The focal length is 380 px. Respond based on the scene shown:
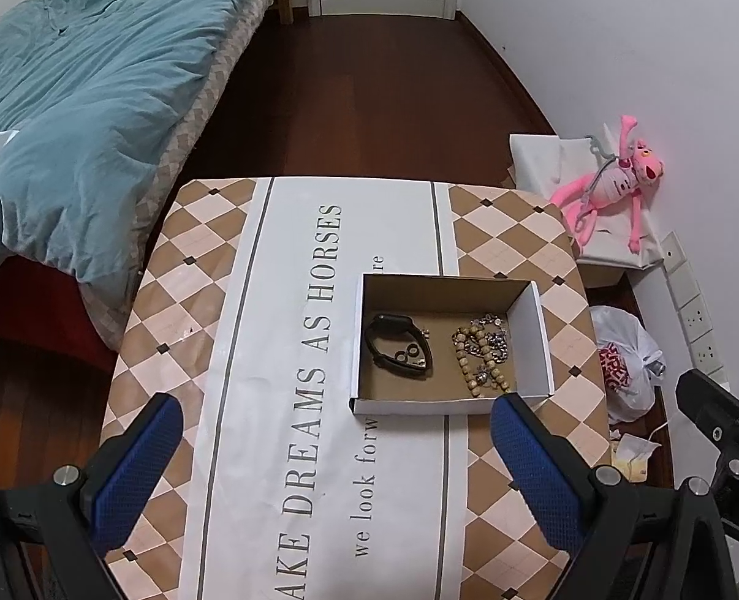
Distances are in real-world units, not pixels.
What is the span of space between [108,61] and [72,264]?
1.688 feet

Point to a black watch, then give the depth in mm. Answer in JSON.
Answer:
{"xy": [396, 345], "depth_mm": 393}

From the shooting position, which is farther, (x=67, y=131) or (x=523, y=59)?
(x=523, y=59)

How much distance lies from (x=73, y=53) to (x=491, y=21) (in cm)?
186.7

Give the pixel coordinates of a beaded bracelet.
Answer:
(479, 363)

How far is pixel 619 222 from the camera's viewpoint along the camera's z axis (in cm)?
82.4

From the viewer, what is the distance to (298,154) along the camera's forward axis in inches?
46.68

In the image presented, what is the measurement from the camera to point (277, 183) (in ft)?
1.64

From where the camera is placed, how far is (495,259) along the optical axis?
17.82 inches

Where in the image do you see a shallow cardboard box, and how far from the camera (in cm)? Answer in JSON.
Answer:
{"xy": [531, 327], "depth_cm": 35.0}

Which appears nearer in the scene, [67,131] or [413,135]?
[67,131]

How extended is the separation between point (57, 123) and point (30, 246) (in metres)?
0.18

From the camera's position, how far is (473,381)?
1.214 feet

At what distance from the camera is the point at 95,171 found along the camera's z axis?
1.177 ft

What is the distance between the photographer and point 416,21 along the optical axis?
73.63 inches

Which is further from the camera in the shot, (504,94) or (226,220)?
(504,94)

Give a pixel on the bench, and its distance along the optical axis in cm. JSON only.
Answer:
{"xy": [271, 360], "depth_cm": 37.9}

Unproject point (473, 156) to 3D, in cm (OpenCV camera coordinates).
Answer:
(37.8, -50.1, 122.8)

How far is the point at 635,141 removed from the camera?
72.3 centimetres

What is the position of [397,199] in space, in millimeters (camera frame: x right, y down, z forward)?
(39, -135, 493)

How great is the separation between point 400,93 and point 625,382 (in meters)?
1.33
